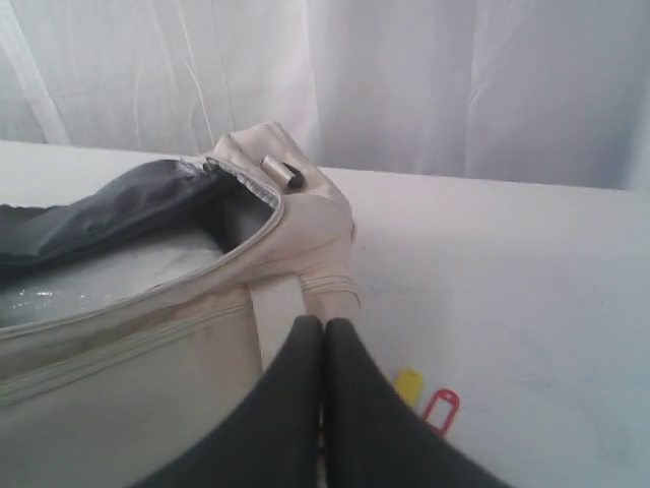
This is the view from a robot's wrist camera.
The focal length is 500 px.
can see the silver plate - No
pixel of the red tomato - Red tomato not found
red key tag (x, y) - (439, 410)
